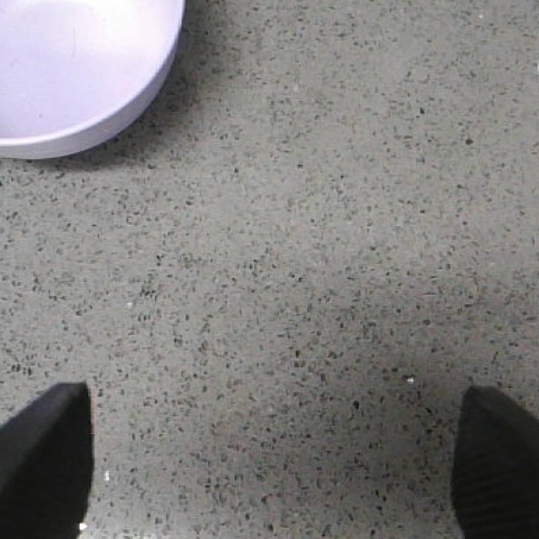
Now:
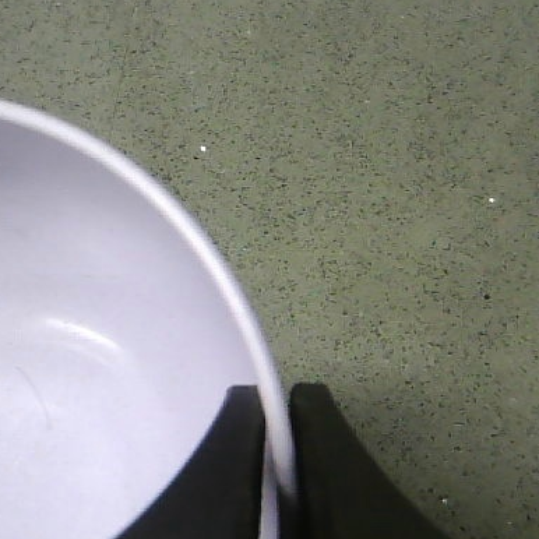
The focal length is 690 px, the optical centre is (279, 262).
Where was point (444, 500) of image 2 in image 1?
[410, 380]
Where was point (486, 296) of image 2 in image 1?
[468, 141]
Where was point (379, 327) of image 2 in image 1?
[340, 182]
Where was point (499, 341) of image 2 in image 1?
[480, 195]
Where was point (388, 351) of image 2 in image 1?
[351, 211]
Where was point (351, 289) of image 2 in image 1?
[307, 136]
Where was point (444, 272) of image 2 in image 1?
[420, 112]
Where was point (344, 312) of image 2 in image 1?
[299, 164]
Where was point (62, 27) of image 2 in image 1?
out of view
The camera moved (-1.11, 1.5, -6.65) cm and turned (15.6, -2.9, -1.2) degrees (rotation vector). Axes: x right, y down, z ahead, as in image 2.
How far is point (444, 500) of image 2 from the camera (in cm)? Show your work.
Match in image 1: (410, 380)
Lens distortion: small
With the camera's turn undone = (410, 380) rotated by (-15.6, 2.9, 1.2) degrees = (456, 595)
Parallax in y = 595 - 500 = 95 px
Pixels from centre = 595 - 262 = 333 px
Depth = (focal length × move down - pixels from centre × move ahead) / parallax = (690 × 1.5 - 333 × (-6.65)) / 95 = (1035 - (-2214.45)) / 95 = 3249.45 / 95 = 34.2 cm
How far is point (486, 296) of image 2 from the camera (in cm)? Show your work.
Match in image 1: (468, 141)
Lens distortion: small
With the camera's turn undone = (468, 141) rotated by (-15.6, 2.9, 1.2) degrees = (505, 334)
Parallax in y = 334 - 296 = 38 px
Pixels from centre = 334 - 262 = 72 px
Depth = (focal length × move down - pixels from centre × move ahead) / parallax = (690 × 1.5 - 72 × (-6.65)) / 38 = (1035 - (-478.8)) / 38 = 1513.8 / 38 = 39.8 cm
